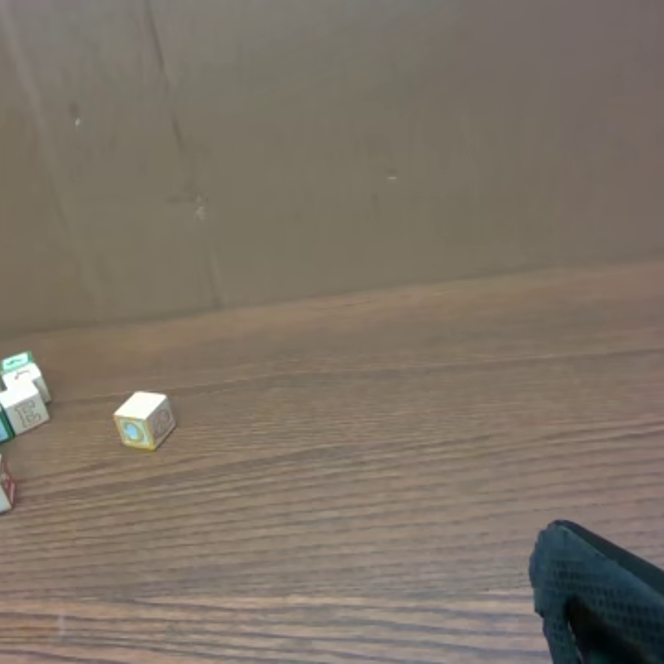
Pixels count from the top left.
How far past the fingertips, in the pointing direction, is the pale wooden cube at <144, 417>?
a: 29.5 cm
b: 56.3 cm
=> a: 29.5 cm
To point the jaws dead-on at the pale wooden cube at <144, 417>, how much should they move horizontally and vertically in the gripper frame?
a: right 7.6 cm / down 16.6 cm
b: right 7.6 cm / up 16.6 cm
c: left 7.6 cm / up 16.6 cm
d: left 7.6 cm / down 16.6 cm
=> d: left 7.6 cm / down 16.6 cm
